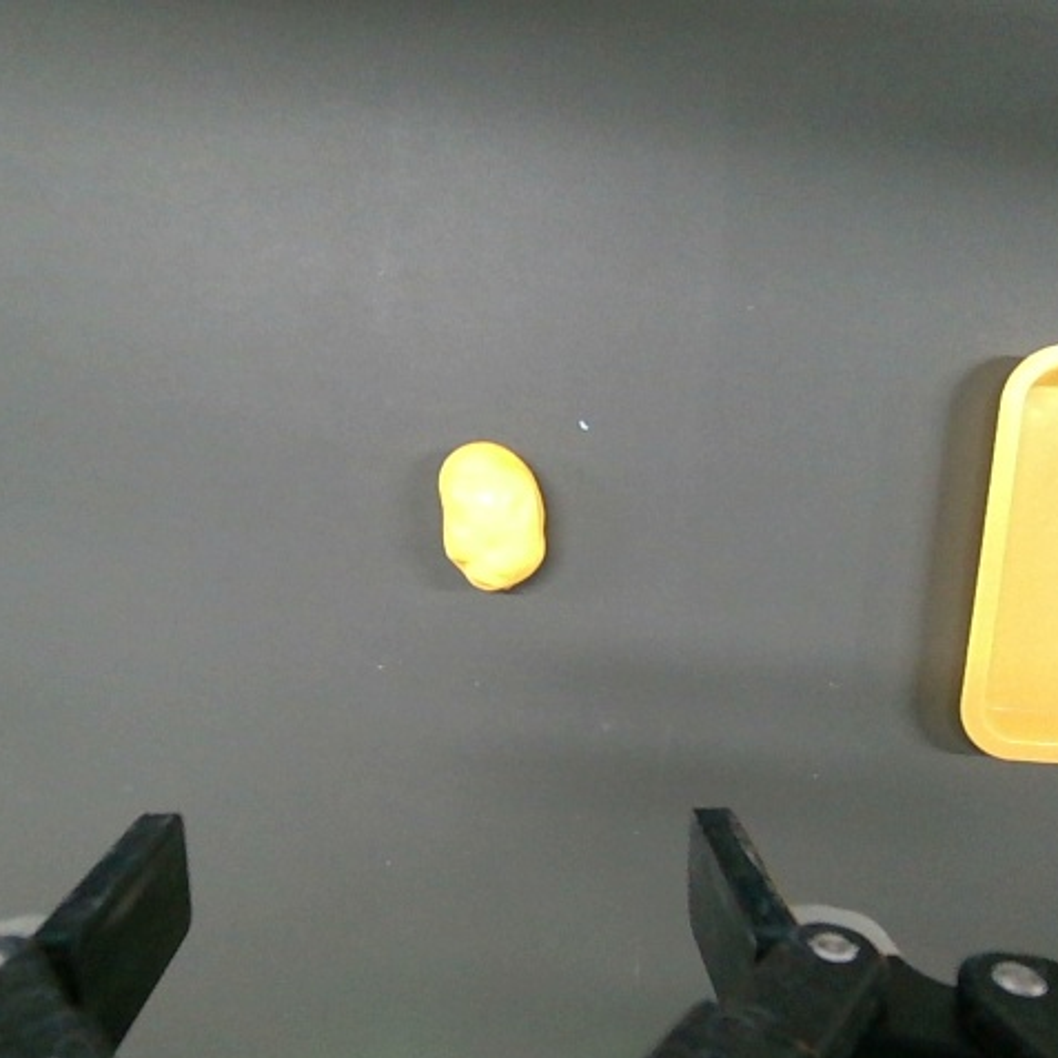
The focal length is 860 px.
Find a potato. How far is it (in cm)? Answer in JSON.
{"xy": [491, 515], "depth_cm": 53.2}
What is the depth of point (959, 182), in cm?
53.0
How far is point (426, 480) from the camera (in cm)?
57.7
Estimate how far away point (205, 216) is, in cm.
56.0
